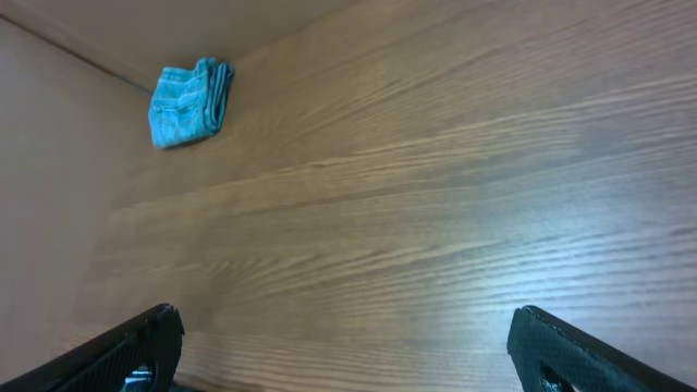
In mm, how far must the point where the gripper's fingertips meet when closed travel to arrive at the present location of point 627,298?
350

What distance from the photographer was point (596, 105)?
0.402m

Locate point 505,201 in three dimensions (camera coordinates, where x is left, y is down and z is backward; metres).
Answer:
(-0.188, 0.009, -0.413)

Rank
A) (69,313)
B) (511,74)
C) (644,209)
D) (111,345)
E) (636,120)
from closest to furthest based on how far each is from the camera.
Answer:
(111,345)
(644,209)
(636,120)
(511,74)
(69,313)

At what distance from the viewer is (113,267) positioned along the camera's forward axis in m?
0.834

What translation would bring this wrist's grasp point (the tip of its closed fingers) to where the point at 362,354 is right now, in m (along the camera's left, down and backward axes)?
(-0.021, 0.162, -0.338)

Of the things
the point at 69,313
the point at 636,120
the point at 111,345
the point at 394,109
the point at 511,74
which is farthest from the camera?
the point at 69,313

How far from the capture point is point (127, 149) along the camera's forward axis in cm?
101.7

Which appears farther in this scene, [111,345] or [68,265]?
[68,265]

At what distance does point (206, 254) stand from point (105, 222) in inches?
18.98

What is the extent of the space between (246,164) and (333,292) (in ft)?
1.135

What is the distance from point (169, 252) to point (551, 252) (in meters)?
0.692

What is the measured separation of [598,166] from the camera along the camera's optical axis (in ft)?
1.234

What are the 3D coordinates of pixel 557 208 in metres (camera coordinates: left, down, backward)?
(-0.230, 0.016, -0.382)

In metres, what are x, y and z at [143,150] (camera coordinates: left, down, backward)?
(0.575, -0.124, -0.999)

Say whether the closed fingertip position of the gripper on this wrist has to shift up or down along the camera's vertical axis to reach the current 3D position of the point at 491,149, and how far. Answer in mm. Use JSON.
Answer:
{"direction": "up", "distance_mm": 91}

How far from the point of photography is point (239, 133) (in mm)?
772

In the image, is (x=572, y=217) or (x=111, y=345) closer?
(x=111, y=345)

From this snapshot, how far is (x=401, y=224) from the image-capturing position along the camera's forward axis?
47.4 cm

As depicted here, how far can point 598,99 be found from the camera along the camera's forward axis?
0.402 m

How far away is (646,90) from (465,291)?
0.294 m

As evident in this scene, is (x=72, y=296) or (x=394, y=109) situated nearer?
(x=394, y=109)

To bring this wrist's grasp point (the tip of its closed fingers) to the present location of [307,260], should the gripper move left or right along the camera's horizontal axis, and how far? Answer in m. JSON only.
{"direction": "left", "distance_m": 0.057}

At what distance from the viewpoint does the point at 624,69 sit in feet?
1.314

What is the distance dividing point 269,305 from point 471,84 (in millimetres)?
443

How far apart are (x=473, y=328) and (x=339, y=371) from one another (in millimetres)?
175

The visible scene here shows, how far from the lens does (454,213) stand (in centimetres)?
44.1
